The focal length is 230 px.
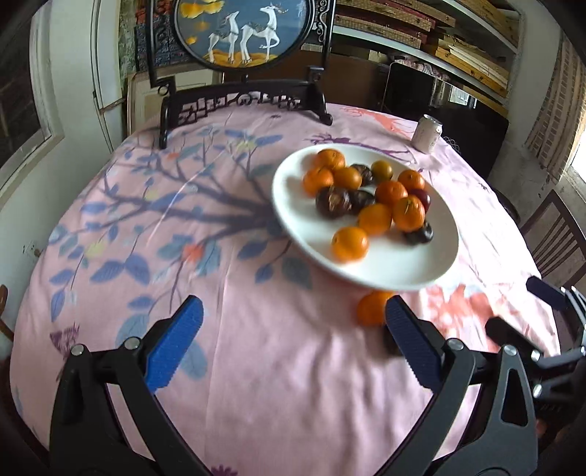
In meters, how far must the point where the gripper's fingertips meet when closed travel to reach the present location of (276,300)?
0.074

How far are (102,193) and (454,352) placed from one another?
17.15 inches

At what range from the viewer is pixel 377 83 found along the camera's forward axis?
940mm

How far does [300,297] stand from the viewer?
0.202 m

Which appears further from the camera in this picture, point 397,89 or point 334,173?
point 397,89

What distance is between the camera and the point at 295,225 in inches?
9.62

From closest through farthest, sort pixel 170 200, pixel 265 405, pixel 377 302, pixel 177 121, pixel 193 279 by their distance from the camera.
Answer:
pixel 265 405, pixel 377 302, pixel 193 279, pixel 170 200, pixel 177 121

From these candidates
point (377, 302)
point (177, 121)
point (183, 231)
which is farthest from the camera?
point (177, 121)

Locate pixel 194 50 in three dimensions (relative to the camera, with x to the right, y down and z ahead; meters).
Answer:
(-0.191, -0.352, 0.298)

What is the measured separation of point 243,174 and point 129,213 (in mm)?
176

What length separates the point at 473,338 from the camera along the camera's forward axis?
17.6 cm

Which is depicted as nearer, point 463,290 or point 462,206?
point 463,290

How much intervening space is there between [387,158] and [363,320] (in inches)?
10.74

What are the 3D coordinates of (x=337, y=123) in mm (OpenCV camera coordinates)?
(107, -266, 497)

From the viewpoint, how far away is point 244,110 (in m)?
0.493

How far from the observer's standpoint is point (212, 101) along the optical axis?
410 mm

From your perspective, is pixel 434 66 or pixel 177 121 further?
pixel 434 66

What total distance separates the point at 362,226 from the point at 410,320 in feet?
0.550

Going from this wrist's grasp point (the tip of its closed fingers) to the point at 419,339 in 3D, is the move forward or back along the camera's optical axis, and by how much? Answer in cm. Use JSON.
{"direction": "back", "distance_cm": 5.6}

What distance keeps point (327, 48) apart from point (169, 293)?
56.8 centimetres

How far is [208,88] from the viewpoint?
37.9cm

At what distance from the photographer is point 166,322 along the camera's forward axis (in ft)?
0.264

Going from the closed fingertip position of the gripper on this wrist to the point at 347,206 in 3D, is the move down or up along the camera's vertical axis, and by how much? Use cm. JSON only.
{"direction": "up", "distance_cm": 6.5}

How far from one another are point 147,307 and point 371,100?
1.274 metres

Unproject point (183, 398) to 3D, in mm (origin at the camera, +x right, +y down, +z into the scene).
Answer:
(-87, 132, 126)

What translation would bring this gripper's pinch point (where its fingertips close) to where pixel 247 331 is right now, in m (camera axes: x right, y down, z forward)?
(-0.039, 0.050, 0.045)

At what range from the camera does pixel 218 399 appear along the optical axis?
0.133m
